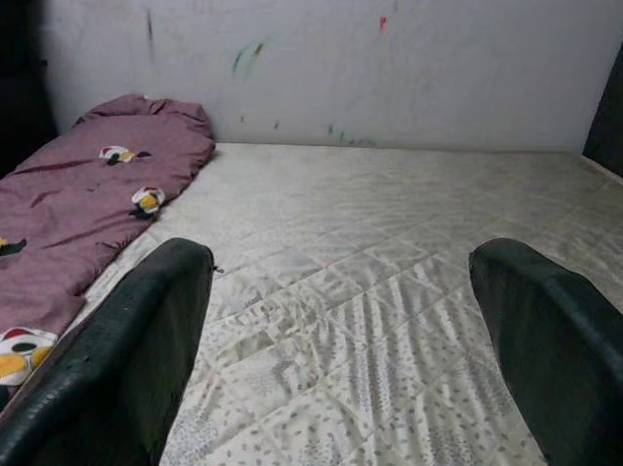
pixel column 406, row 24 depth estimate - 46 inches.
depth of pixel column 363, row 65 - 48 inches.
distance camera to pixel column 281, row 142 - 53 inches.
